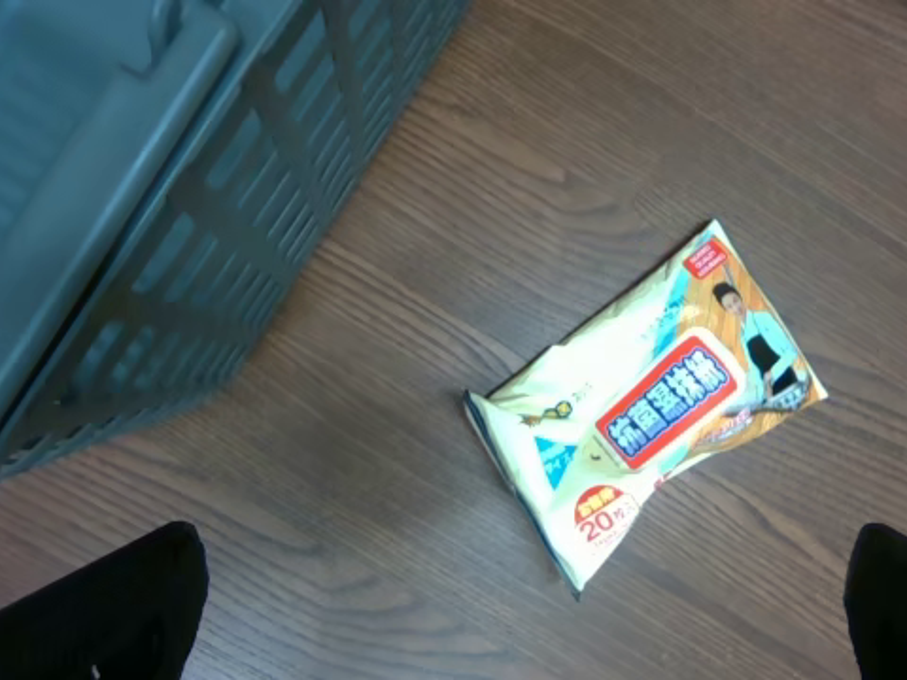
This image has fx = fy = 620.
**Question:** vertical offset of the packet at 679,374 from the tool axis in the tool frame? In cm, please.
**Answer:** 10.7cm down.

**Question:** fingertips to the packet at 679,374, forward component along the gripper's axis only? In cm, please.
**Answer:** 25.2cm.

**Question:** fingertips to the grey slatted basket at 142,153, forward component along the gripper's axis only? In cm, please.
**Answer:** 6.5cm.

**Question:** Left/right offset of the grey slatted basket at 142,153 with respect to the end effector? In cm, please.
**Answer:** 8.0cm to the left.

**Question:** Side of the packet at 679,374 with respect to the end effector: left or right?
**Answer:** Right.

